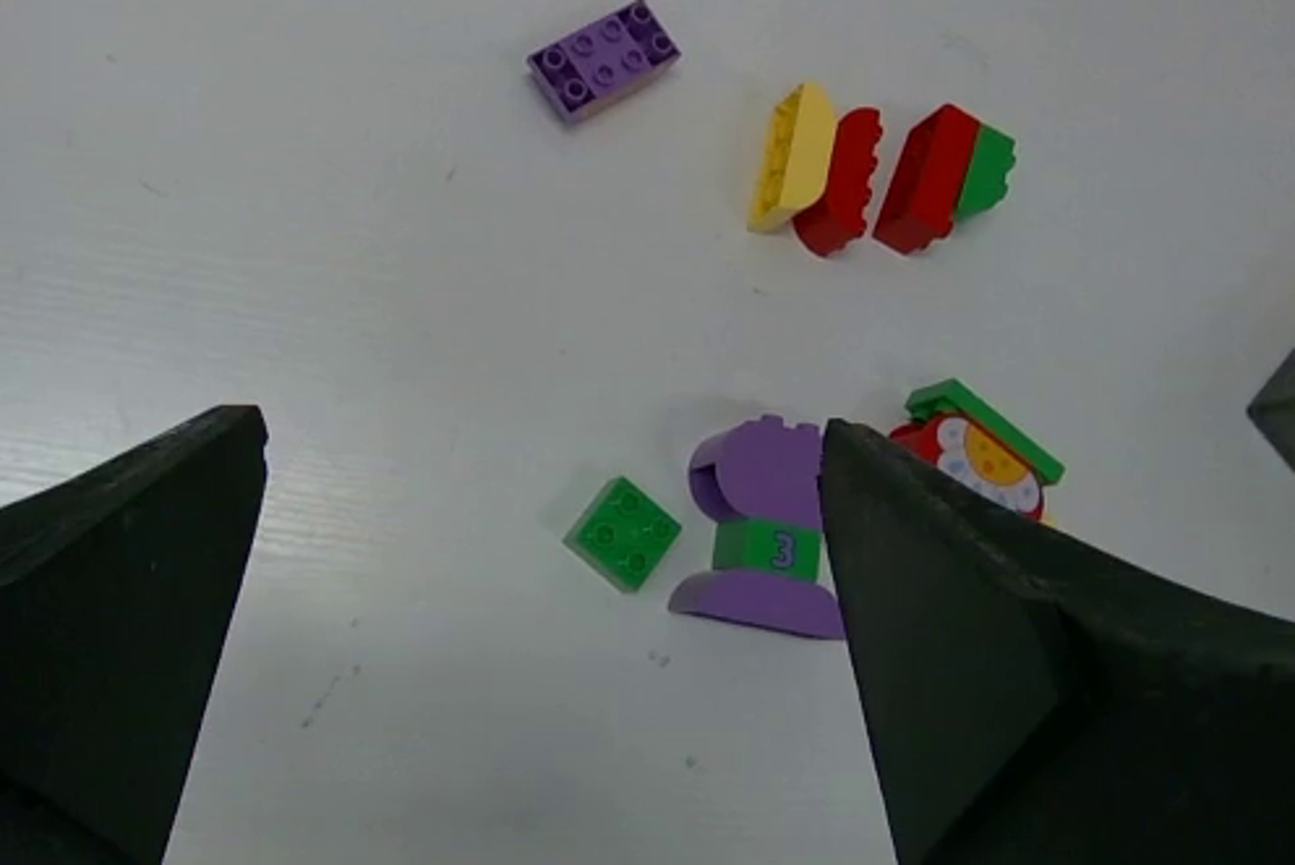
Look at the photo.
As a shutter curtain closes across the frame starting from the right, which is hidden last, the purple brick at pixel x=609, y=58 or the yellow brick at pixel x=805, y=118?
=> The purple brick
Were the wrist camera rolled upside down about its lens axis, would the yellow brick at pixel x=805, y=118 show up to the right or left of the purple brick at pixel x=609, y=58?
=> Left
